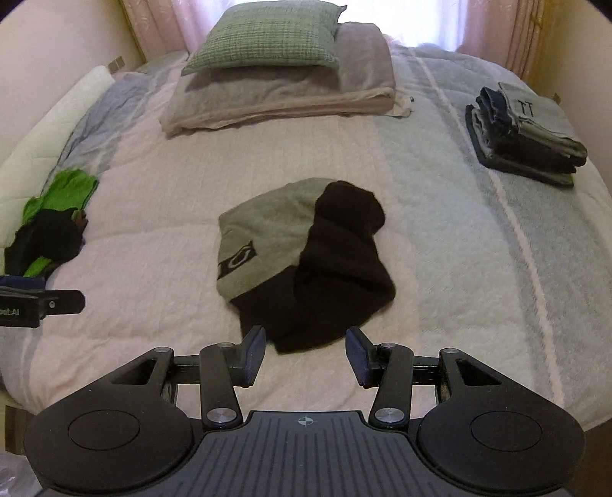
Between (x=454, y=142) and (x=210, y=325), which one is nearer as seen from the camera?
(x=210, y=325)

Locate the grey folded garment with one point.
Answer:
(529, 111)

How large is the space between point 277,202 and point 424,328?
0.343 meters

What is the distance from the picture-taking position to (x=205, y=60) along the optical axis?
618 millimetres

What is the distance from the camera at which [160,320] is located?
51.3cm

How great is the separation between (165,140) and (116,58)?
129.0cm

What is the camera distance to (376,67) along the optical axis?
64.2cm

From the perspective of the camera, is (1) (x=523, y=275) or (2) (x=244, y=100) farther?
(2) (x=244, y=100)

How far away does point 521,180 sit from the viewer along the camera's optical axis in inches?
21.73

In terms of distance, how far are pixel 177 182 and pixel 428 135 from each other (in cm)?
68.7

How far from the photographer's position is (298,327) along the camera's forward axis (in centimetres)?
42.9

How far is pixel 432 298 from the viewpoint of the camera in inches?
17.97

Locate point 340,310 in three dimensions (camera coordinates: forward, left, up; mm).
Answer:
(434, -67, -71)

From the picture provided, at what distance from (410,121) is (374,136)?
0.445ft

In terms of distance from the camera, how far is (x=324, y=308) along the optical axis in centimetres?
43.4

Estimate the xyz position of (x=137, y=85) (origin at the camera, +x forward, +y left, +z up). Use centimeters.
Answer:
(111.0, 82.4, 92.7)

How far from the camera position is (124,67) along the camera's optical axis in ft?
4.411

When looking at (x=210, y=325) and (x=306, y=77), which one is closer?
(x=210, y=325)
